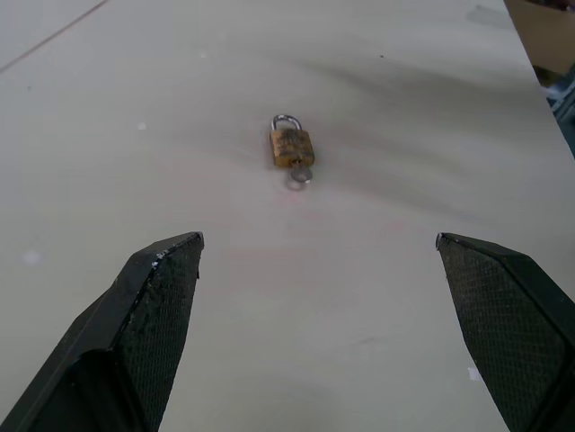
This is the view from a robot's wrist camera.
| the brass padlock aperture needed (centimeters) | 2.2 |
